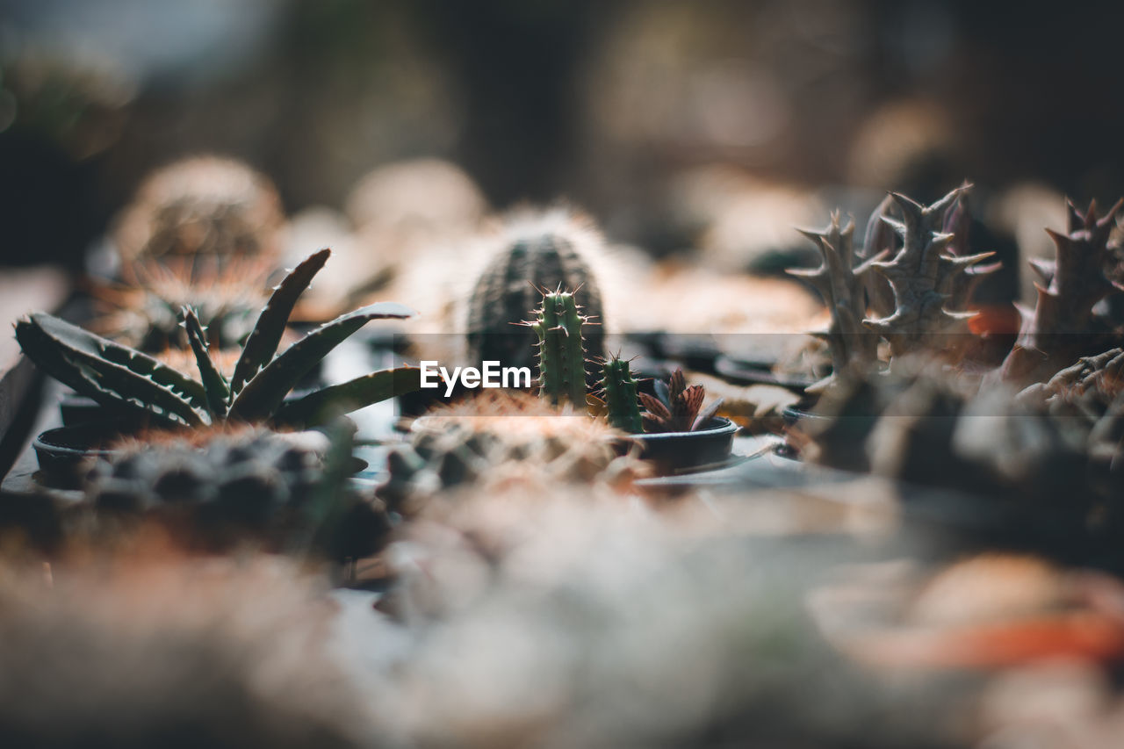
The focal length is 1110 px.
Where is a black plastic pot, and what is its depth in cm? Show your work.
Pixel: (687, 447)
Opposite edges: (624, 443), (733, 440)
Size in the image = √((733 - 624)² + (443 - 440)²) = 109 px
Real size ≈ 3.8 cm
Depth = focal length · real size / size in the image = 1110 · 3.8 / 109 = 38.7 cm
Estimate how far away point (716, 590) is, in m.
0.268
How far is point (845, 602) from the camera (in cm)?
28.2
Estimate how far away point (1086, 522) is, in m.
0.306
